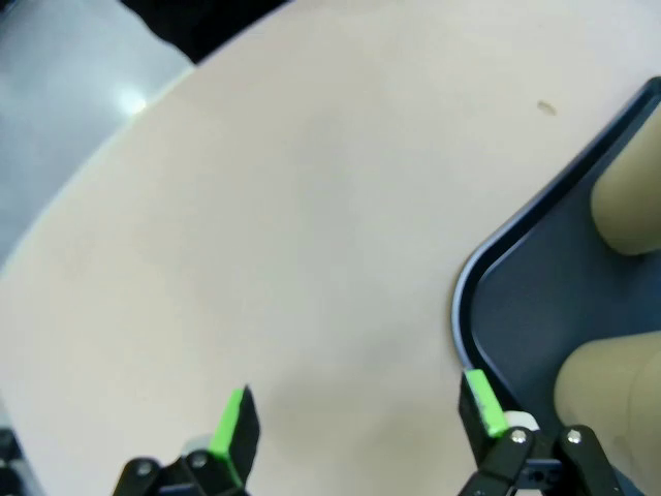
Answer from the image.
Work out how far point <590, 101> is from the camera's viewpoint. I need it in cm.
about 23.4 cm

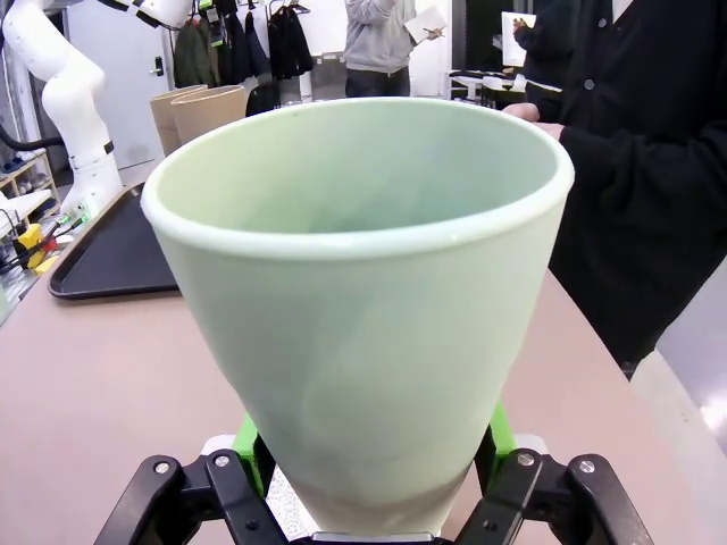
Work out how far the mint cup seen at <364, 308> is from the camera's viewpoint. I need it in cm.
about 5.6 cm

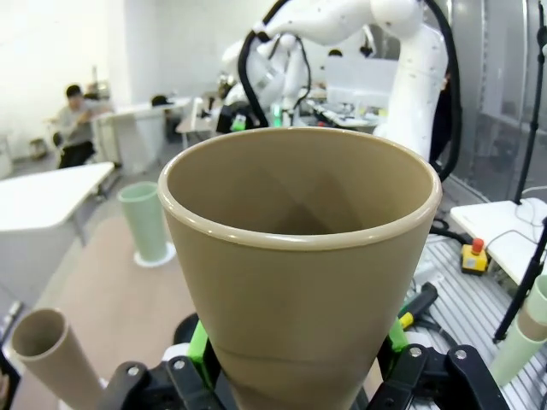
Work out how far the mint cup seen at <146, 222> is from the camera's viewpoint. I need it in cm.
about 59.3 cm

